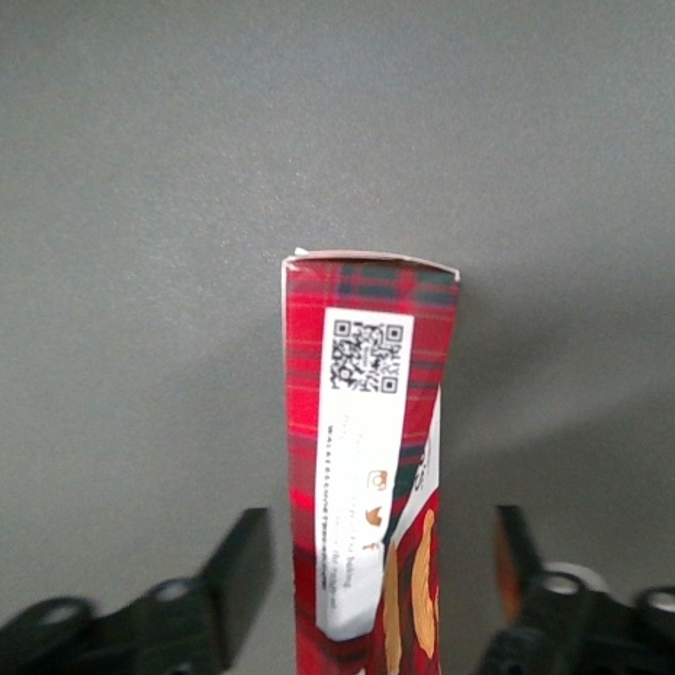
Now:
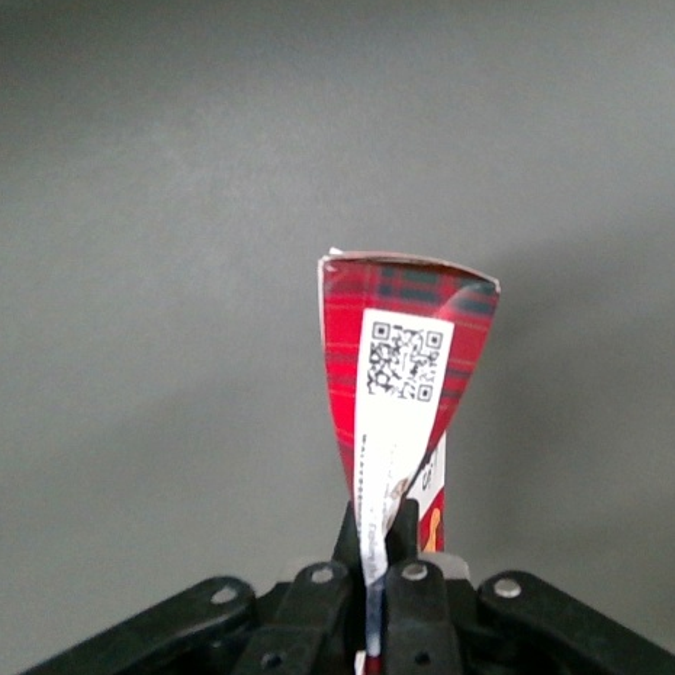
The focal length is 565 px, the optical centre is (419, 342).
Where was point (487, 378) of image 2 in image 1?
[621, 496]
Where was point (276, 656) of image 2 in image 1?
on the gripper
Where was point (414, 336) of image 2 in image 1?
moved
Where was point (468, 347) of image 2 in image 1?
moved
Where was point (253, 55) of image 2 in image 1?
out of view
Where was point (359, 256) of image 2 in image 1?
moved
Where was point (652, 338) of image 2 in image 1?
out of view
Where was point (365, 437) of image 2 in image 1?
moved
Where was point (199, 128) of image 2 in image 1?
[146, 41]
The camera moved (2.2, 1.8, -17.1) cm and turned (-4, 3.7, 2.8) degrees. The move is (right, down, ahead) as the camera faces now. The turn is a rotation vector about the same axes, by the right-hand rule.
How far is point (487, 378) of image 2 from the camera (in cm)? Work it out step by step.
Match in image 1: (621, 496)
Lens distortion: small
Corrected for the turn = (621, 496) rotated by (4, -3.7, -2.8) degrees = (584, 443)
Parallax in x = 584 − 487 = 97 px
Pixels from centre = 584 − 419 = 165 px
Depth = (focal length × move right − pixels from centre × move ahead) ÷ parallax = (565 × 2.2 − 165 × (-17.1)) ÷ 97 = (1243 − (-2821.5)) ÷ 97 = 4064.5 ÷ 97 = 41.9 cm
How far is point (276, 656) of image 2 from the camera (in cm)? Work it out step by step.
Match in image 1: it moves with the camera, so can't triangulate
Depth by eye ≈ 8.5 cm
